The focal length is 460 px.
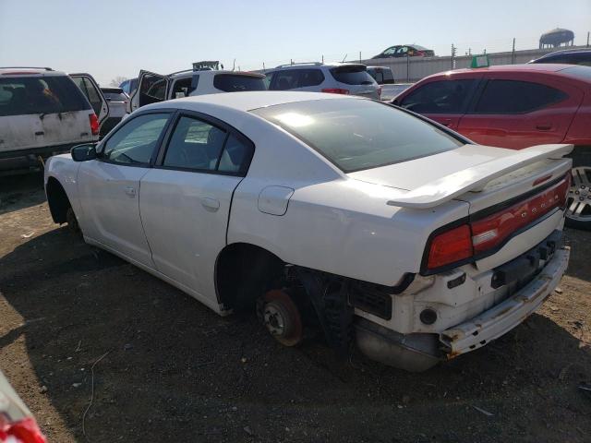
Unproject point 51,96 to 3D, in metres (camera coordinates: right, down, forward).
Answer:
(-3.93, -2.01, 7.40)

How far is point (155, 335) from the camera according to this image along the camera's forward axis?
3.14 metres

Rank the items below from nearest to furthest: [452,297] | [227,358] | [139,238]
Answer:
[452,297]
[227,358]
[139,238]

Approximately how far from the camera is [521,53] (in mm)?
22469

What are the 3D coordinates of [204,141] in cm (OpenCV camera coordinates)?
(-61, -53, 307)

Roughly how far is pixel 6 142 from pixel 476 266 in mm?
7167

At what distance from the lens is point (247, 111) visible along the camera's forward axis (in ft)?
9.46

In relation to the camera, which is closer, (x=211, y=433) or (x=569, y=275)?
(x=211, y=433)

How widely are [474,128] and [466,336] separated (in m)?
3.52

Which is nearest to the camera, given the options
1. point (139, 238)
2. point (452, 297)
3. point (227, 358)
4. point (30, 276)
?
point (452, 297)

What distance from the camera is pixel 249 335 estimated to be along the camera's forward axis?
307 centimetres

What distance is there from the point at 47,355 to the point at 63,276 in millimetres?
1362

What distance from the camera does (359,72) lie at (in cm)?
1086

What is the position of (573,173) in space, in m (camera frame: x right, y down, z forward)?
(2.74, -0.47, 4.54)

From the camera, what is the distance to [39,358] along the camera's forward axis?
2.95 metres

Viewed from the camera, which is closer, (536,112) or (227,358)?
(227,358)

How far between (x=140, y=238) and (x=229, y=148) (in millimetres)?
1226

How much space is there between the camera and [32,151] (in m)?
7.11

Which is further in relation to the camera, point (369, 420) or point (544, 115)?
point (544, 115)

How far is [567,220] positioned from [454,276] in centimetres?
336

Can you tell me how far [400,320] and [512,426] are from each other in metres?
0.78

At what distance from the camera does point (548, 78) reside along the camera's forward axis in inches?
181

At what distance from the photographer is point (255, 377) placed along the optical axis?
2.66m
